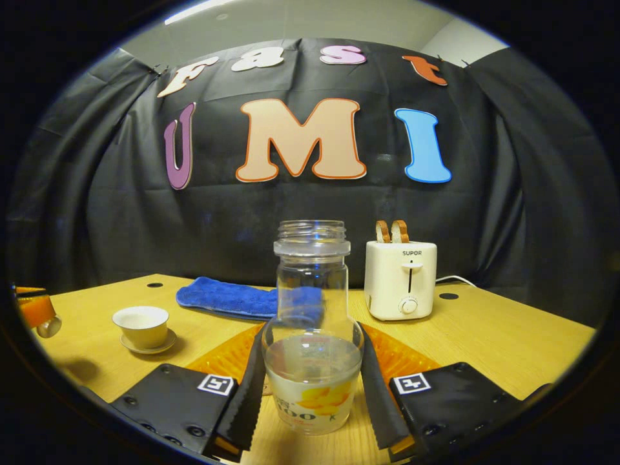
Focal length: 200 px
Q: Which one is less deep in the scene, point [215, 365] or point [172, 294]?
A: point [215, 365]
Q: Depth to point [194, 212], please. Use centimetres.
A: 53.7 cm or so.
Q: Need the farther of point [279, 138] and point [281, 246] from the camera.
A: That's point [279, 138].
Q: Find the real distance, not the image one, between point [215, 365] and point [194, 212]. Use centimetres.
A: Around 58.6 cm.
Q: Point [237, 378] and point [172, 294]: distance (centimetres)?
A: About 52.4 cm apart.
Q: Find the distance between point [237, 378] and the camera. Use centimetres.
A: Looks like 6.1 cm.
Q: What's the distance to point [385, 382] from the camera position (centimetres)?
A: 5.7 cm from the camera.
